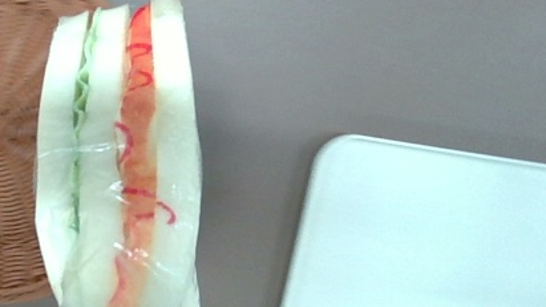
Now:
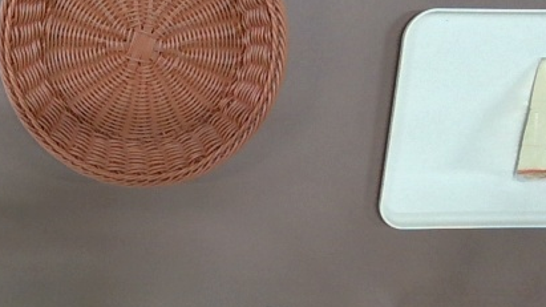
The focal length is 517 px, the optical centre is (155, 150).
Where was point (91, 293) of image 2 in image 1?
out of view
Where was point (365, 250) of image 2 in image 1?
out of view
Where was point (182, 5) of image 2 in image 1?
hidden
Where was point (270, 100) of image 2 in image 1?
hidden
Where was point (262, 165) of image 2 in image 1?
hidden
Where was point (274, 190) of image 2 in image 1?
out of view
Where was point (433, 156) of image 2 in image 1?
[342, 306]
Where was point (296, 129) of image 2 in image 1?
hidden
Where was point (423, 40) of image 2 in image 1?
[340, 168]
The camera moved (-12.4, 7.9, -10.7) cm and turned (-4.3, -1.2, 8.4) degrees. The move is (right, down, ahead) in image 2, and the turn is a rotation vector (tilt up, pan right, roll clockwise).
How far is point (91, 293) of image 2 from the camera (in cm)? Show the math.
Match in image 1: out of view, so can't triangulate
Depth ≈ 66.2 cm
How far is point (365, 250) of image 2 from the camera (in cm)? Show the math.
Match in image 1: out of view, so can't triangulate
Depth ≈ 65.7 cm
